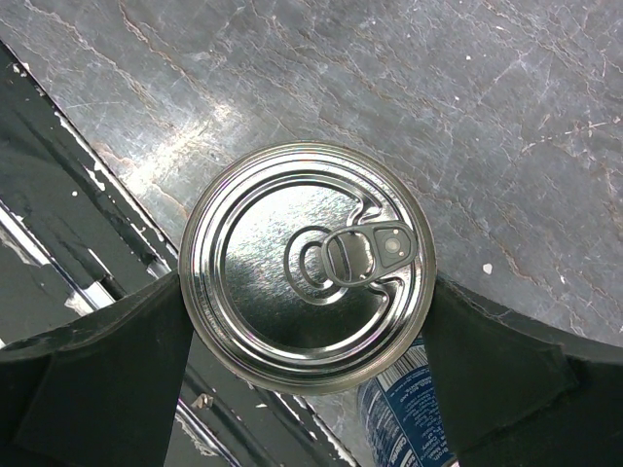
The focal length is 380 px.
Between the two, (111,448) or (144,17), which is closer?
(111,448)

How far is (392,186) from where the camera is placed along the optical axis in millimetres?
127

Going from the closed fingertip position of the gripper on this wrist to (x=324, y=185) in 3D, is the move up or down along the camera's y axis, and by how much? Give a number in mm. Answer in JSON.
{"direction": "up", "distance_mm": 33}

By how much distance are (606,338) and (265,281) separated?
26.9 cm

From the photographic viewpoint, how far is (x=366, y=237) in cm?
12.6

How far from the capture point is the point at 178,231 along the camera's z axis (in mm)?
233

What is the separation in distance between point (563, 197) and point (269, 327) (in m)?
0.229

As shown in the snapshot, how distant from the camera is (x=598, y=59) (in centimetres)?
24.5

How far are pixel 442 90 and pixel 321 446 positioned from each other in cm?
24.5

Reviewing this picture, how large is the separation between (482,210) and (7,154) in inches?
11.49

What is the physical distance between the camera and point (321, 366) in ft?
0.407

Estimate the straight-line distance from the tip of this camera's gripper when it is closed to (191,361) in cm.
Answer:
13.4

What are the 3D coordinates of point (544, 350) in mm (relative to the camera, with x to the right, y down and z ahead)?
(43, 21, 69)

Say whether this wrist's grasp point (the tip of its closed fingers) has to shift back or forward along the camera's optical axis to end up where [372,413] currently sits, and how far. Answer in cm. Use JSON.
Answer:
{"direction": "forward", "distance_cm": 6.1}

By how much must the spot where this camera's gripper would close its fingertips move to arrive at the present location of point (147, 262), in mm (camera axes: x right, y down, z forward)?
(-99, 0, 83)

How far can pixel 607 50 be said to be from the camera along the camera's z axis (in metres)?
0.245

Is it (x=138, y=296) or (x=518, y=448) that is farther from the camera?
(x=138, y=296)

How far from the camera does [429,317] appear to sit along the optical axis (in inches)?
5.14

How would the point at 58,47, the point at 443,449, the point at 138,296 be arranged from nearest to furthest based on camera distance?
the point at 138,296
the point at 443,449
the point at 58,47

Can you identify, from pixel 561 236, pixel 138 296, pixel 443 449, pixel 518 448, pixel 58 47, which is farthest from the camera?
pixel 561 236

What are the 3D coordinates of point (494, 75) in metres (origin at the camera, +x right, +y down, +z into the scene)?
(0.117, -0.102, 0.240)

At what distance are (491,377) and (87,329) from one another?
0.093 m

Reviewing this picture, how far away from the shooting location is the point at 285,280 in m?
0.126

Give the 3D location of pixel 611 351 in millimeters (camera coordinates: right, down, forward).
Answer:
(55, 22, 69)

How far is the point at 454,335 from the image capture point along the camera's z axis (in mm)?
109

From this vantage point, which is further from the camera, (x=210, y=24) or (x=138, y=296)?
(x=210, y=24)

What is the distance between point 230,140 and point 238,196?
117mm
